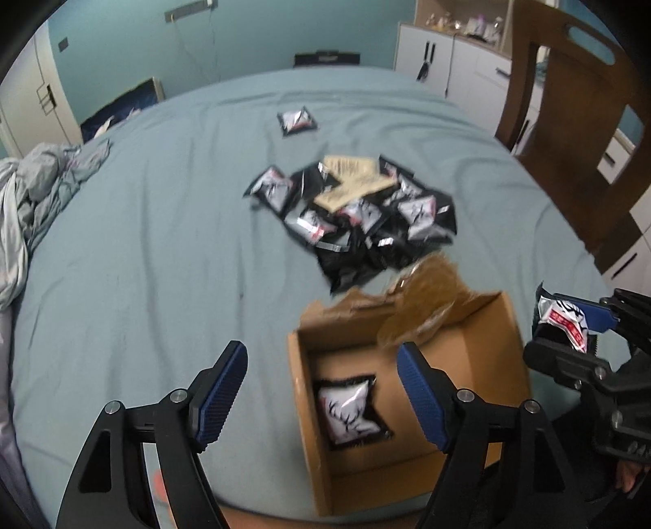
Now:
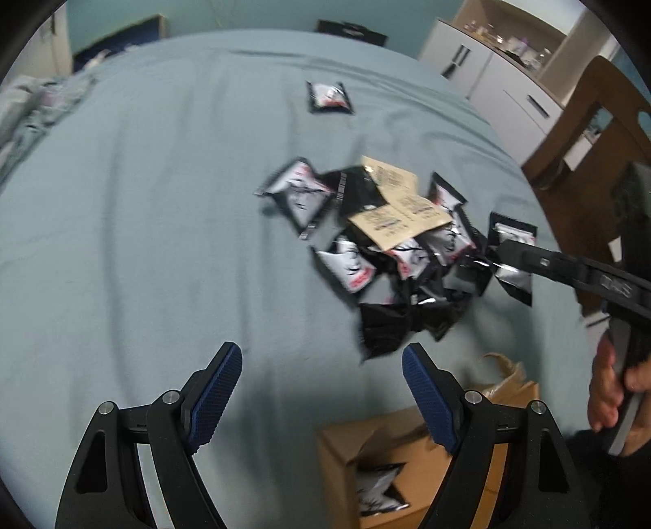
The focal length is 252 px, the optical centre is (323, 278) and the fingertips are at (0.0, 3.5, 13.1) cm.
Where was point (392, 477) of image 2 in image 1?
[366, 390]
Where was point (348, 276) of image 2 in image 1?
[310, 233]
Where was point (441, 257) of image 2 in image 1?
[392, 210]
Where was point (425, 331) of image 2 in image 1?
[388, 267]
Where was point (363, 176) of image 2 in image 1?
[318, 168]
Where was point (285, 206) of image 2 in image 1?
[266, 201]
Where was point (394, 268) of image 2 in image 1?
[348, 223]
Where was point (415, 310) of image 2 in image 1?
[372, 249]
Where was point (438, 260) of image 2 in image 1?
[389, 212]
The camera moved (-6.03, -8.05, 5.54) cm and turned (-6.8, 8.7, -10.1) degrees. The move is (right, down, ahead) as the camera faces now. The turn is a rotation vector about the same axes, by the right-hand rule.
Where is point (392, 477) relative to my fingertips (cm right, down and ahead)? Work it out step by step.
In image 1: (366, 390)
Lens distortion: too large to triangulate
Depth ≈ 13.9 cm
Right of the camera ≈ 5.2 cm
Down from the camera ≈ 14.9 cm
Offset = (right, down, depth) − fingertips = (5.2, 14.9, 13.9) − (0.0, 3.5, 13.1) = (5.2, 11.4, 0.8) cm
If I closed now, would that point be between the fingertips? no
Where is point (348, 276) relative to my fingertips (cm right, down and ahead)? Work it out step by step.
In image 1: (310, 233)
Lens distortion: small
Corrected for the turn = (310, 233) rotated by (6.8, -8.7, 10.1) degrees = (282, 195)
Shift in y = 195 − 276 = -81 px
Pixels from centre = 195 − 278 = -83 px
Depth = (focal length × move down − pixels from centre × move ahead) ÷ shift = (252 × (-8.05) − (-83) × 5.54) ÷ (-81) = (-2028.6 − (-459.82)) ÷ (-81) = -1568.78 ÷ (-81) = 19.4 cm
Right of the camera = (x − centre x) × depth ÷ focal length = (348 − 323) × 19.4 ÷ 252 = 1.9 cm
Down from the camera = (y − centre y) × depth ÷ focal length = (276 − 278) × 19.4 ÷ 252 = -0.2 cm
Offset = (right, down, depth) − fingertips = (1.9, -0.2, 19.4) − (0.0, 3.5, 13.1) = (1.9, -3.7, 6.3) cm
If I closed now, would that point be between the fingertips? no
